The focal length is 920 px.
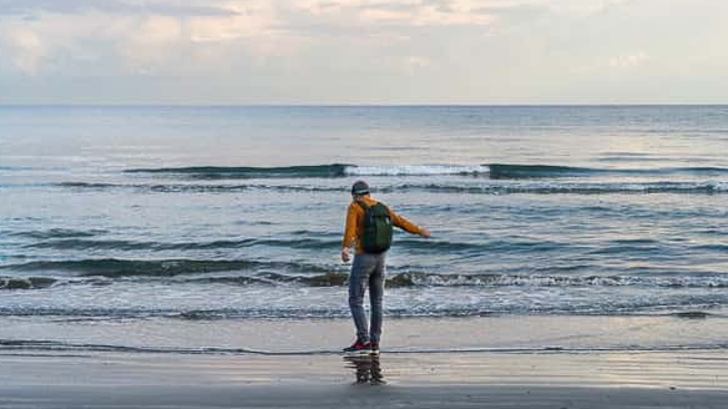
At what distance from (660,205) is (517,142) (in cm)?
3345

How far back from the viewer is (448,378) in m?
7.87

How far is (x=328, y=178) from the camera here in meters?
35.0

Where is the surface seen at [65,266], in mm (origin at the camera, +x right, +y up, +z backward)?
(-5410, -1119, -16504)

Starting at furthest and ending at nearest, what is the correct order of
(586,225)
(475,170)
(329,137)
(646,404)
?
(329,137) > (475,170) > (586,225) > (646,404)

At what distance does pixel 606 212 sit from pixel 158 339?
16231 mm

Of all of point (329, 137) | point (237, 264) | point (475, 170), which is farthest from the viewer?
point (329, 137)

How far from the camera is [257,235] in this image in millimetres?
20561

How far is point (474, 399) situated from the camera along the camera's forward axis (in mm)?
7060

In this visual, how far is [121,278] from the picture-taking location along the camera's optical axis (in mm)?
15454

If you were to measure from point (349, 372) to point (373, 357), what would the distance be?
779 mm

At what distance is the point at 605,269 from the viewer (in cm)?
1583

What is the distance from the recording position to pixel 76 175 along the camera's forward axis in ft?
116

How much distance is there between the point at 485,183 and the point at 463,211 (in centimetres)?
777

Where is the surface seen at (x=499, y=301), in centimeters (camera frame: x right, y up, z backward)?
(188, -134, -1278)

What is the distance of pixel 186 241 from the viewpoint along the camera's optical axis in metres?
19.8

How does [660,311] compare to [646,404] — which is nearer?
[646,404]

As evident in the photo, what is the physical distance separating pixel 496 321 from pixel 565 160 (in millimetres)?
32673

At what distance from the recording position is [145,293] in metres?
13.9

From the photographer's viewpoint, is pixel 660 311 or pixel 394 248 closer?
pixel 660 311

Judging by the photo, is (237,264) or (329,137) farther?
(329,137)

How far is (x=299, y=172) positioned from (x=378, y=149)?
650 inches

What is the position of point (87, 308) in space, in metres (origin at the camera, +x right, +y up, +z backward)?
(-3.78, -1.43, -12.49)
